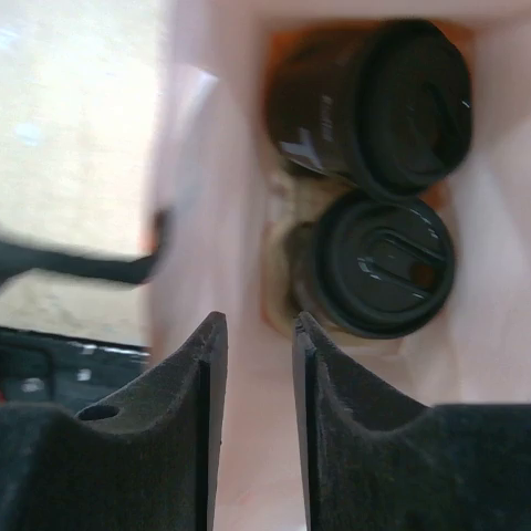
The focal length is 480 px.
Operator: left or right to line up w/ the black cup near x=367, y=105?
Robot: right
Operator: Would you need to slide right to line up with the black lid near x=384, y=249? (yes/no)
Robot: Yes
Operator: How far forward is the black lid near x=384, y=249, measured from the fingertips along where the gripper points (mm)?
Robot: 94
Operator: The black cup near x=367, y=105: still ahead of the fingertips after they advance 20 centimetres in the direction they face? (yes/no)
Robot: No
